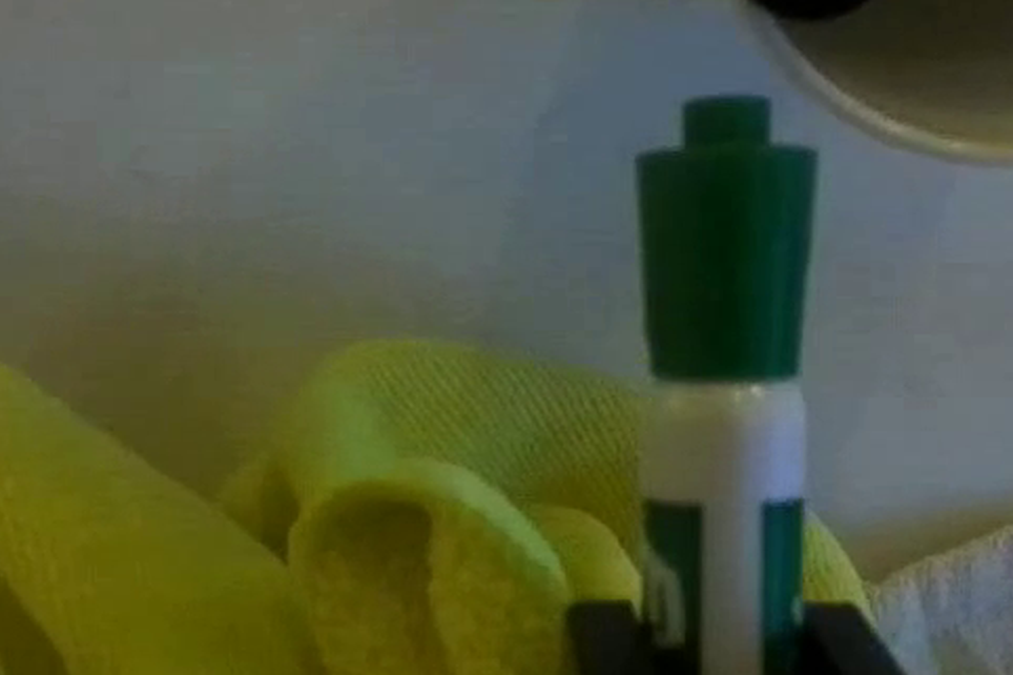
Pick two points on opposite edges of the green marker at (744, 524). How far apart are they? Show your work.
True size: about 1.6 cm
Opposite edges: (643, 522), (801, 526)
Apparent size = sqrt((801 - 643)^2 + (526 - 522)^2) = 158 px
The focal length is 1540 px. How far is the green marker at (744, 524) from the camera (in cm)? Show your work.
Depth = focal length * true size / apparent size = 1540 * 1.6 / 158 = 15.6 cm
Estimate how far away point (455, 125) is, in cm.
28.4
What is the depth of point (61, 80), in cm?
28.1
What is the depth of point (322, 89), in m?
0.281
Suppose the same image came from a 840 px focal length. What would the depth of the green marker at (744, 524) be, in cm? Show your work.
Depth = focal length * true size / apparent size = 840 * 1.6 / 158 = 8.5 cm
